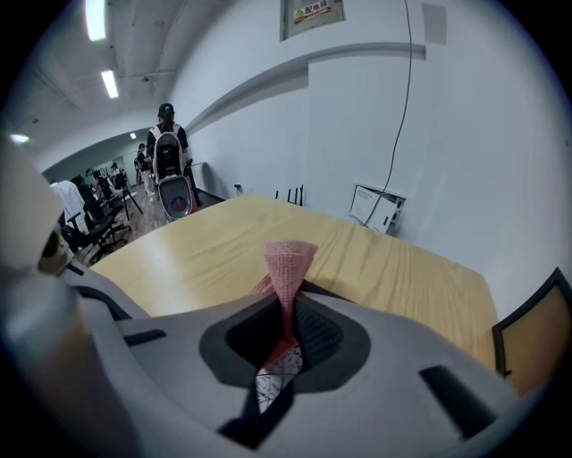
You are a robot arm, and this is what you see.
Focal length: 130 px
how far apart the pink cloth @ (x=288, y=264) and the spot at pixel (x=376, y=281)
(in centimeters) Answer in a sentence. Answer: Taking depth into account, the pink cloth @ (x=288, y=264) and the spot at pixel (x=376, y=281) are 12.2 centimeters apart.
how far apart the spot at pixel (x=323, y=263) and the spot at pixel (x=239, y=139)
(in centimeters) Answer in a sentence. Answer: Taking depth into account, the spot at pixel (x=323, y=263) and the spot at pixel (x=239, y=139) are 169.4 centimeters apart.
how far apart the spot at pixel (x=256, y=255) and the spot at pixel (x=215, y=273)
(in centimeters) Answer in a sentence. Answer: Taking depth into account, the spot at pixel (x=256, y=255) and the spot at pixel (x=215, y=273) are 5.8 centimeters apart.
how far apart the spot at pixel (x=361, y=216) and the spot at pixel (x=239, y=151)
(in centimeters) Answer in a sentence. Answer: Taking depth into account, the spot at pixel (x=361, y=216) and the spot at pixel (x=239, y=151) are 151.2 centimeters apart.
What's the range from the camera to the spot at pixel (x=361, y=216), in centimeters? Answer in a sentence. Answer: From where the picture was taken, the spot at pixel (x=361, y=216) is about 75.0 centimeters away.
